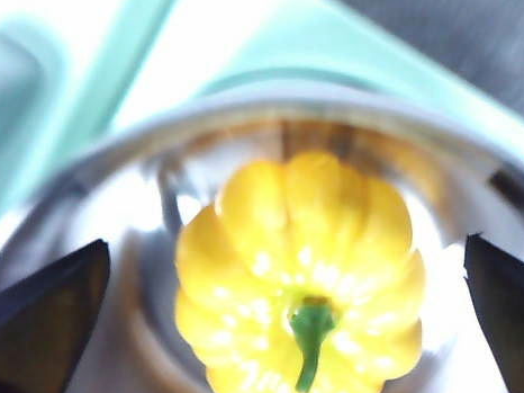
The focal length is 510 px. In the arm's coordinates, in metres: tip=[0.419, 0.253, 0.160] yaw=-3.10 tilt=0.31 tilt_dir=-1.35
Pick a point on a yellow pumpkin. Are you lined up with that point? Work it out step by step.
Yellow pumpkin: pixel (300, 275)
Spot straight below the gripper: (292, 238)
Gap right in the image ≈ 0.002 m
Gap up in the image ≈ -0.010 m
Image right, in the arm's axes = (cos(yaw), sin(yaw)) = (cos(-3.10), sin(-3.10)) = (-0.999, -0.042)
Image up, in the arm's axes = (-sin(yaw), cos(yaw)) = (0.042, -0.999)
Move = gap right × image right + gap up × image up = 0.002 × (-0.999, -0.042) + (-0.010) × (0.042, -0.999) = (-0.002, 0.010) m
Goal = tip + move = (0.419, 0.253) + (-0.002, 0.010) = (0.417, 0.263) m
Distance to move = √((-0.002)² + 0.010²) = 0.010 m
Lined up (within 0.02 m)? 0.010 < 0.02, so yes
